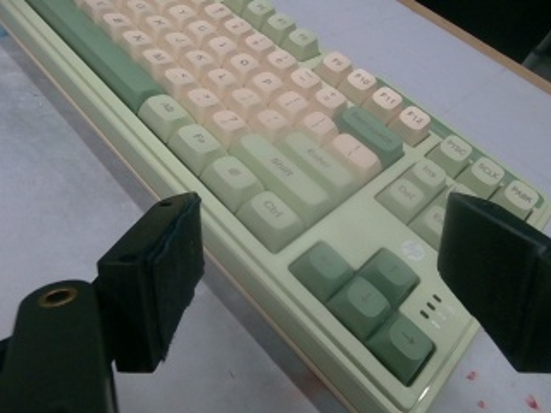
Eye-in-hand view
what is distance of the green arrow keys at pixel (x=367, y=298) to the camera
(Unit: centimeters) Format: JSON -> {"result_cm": 13.1}
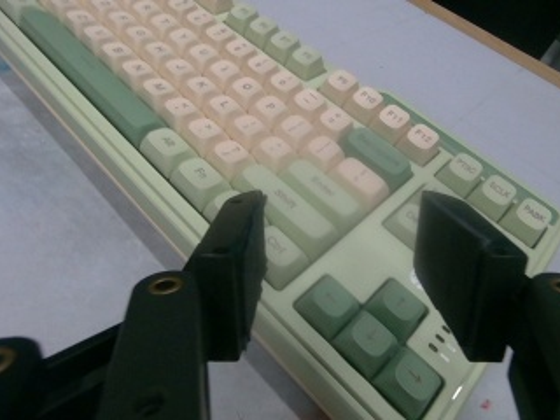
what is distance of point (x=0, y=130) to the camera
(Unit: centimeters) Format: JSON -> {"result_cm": 20.1}
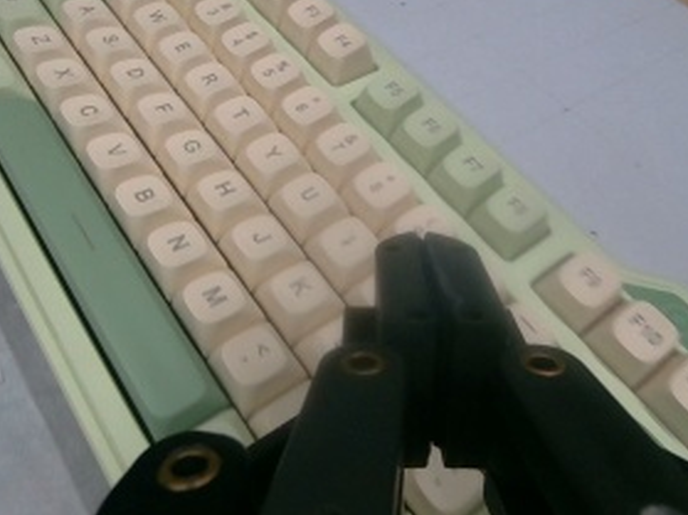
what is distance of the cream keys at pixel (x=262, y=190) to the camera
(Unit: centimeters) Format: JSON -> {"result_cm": 15.9}
